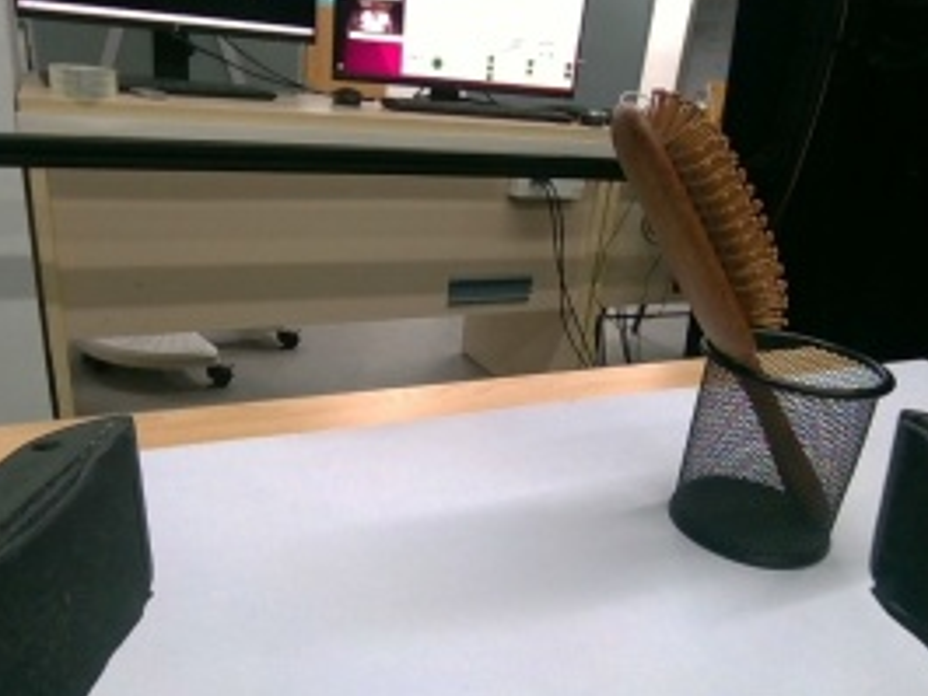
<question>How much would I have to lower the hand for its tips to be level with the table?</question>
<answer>162 mm</answer>
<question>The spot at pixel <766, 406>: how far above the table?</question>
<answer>84 mm</answer>
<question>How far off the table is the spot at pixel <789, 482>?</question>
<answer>48 mm</answer>
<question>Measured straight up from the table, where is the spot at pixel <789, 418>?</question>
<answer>81 mm</answer>
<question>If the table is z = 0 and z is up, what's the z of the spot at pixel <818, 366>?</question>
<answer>87 mm</answer>
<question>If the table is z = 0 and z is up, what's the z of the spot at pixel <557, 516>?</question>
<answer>0 mm</answer>
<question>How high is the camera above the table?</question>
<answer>212 mm</answer>
